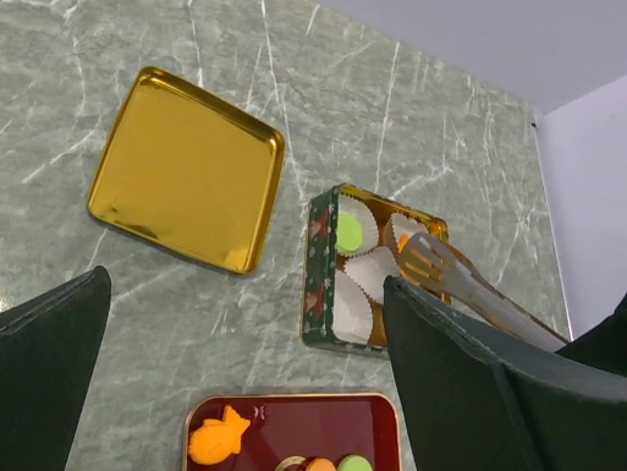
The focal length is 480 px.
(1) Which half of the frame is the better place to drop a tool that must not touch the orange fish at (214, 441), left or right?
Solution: right
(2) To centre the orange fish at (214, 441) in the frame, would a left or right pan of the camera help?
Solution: left
